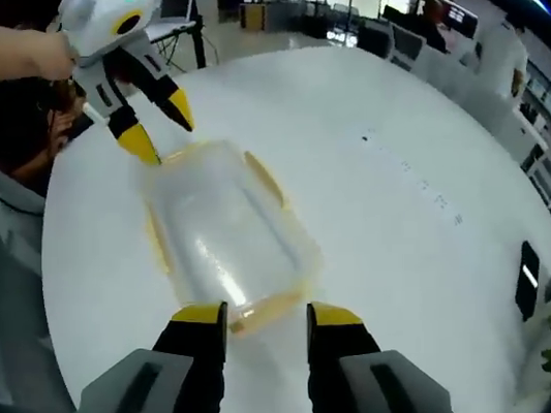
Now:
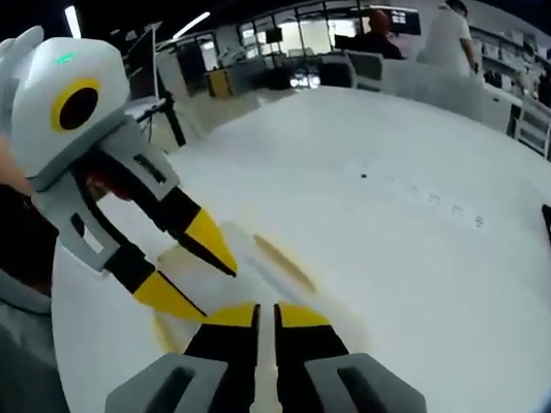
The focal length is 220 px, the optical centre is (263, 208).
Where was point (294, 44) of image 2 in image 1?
[341, 0]
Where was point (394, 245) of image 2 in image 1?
[371, 209]
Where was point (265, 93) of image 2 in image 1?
[297, 37]
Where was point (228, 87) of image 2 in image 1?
[262, 22]
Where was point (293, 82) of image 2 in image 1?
[329, 34]
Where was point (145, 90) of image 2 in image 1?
[177, 10]
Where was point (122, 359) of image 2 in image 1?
[101, 258]
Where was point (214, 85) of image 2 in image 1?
[248, 16]
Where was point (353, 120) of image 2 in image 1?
[373, 87]
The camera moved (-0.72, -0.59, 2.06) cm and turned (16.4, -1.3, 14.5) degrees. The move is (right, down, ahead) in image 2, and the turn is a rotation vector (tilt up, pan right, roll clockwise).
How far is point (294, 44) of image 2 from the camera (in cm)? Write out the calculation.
Same point in image 1: (341, 0)
Lens distortion: too large to triangulate
Estimated depth ≈ 415.5 cm
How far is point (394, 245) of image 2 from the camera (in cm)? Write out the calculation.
Same point in image 1: (371, 209)
Lens distortion: too large to triangulate
Estimated depth ≈ 22.4 cm
